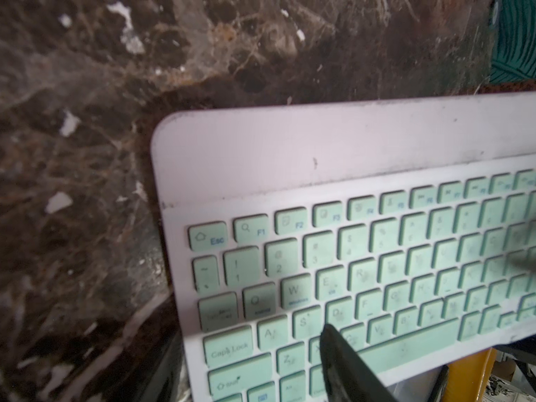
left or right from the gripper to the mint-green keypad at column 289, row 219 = right
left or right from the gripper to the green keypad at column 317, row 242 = right
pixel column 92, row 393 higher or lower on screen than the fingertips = lower
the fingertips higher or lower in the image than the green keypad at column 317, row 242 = lower
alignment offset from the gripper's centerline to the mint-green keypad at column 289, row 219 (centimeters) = right: 1.5; up: 4.4
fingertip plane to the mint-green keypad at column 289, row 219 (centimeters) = 1.4
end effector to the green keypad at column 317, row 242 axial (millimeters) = 15
